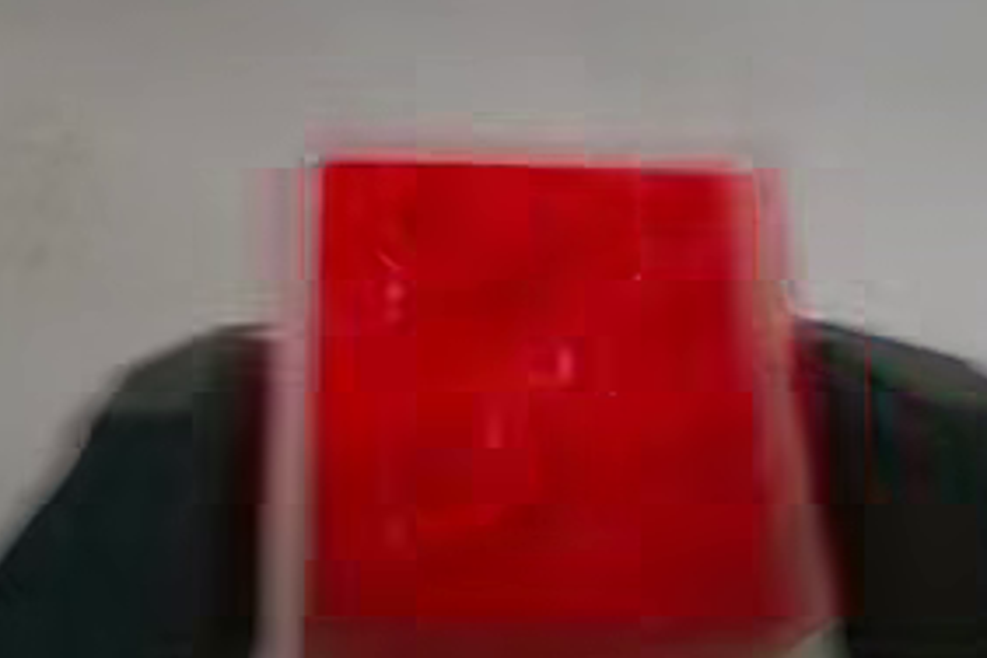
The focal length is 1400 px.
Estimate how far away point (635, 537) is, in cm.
8.9
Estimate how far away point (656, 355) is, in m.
0.09
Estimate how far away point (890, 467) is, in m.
0.09
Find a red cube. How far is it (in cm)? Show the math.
Location: (526, 439)
Edge pixels: (305, 437), (802, 449)
Span in pixels = √((802 − 305)² + (449 − 437)²) = 497 px
Physical span ≈ 3.3 cm
Depth = focal length × physical span / span in pixels = 1400 × 3.3 / 497 = 9.3 cm
